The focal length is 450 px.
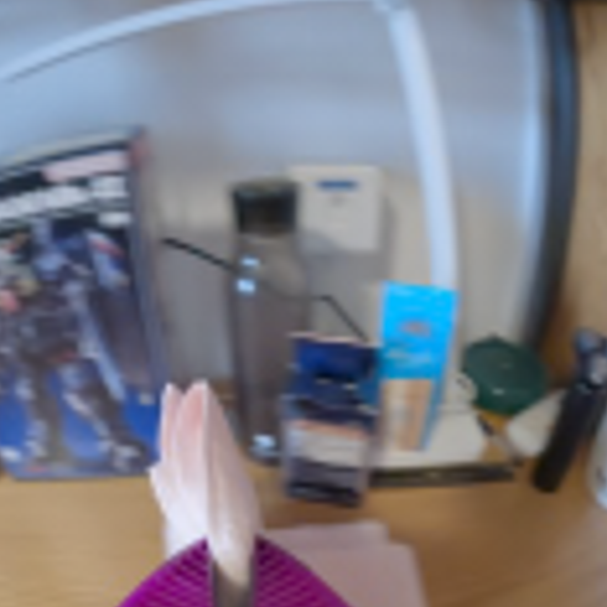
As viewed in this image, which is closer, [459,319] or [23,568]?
[23,568]

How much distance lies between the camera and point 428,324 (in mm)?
344

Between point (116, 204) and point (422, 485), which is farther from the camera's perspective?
point (422, 485)

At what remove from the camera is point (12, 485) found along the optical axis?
0.37 meters

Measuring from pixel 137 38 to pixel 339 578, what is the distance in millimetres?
515

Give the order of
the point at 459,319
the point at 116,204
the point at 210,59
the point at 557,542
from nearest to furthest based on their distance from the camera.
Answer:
the point at 116,204 < the point at 557,542 < the point at 210,59 < the point at 459,319

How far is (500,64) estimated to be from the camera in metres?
0.45

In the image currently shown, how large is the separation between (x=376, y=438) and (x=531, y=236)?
35.0 cm

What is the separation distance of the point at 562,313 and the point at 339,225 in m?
0.34

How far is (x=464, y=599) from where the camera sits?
0.28 m

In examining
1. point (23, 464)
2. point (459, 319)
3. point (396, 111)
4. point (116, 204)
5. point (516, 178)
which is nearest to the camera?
point (116, 204)

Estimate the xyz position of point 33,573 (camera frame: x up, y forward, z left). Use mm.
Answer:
(-227, 284, 223)

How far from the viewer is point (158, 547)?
0.33 metres

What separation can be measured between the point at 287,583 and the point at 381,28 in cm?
48.8

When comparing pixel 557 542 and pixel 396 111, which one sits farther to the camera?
pixel 396 111

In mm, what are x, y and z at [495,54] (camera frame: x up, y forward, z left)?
(298, 438, -239)

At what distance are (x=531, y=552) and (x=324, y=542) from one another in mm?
192

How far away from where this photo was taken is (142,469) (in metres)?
0.39

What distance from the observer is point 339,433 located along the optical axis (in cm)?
33.4

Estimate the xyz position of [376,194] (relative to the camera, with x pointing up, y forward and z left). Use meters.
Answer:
(0.109, 0.441, -0.074)

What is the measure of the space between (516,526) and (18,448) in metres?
0.47

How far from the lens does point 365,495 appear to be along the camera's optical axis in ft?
1.27

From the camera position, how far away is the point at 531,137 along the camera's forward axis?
48.8 cm
